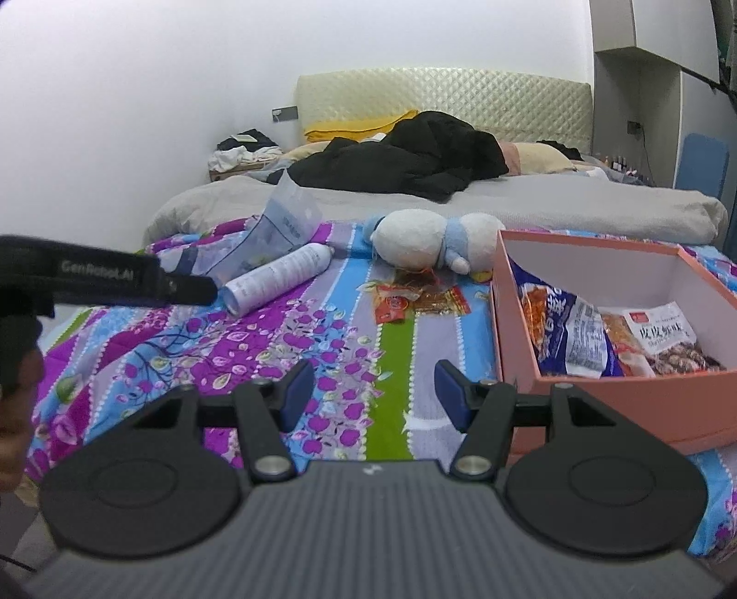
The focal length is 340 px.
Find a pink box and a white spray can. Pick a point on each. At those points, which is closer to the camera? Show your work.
Pink box: pixel (622, 396), depth ≈ 19.2 cm
White spray can: pixel (277, 279), depth ≈ 53.7 cm
Comparison: 19.2 < 53.7
Answer: pink box
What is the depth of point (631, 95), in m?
1.480
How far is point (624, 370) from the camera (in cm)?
29.2
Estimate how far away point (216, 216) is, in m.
0.779
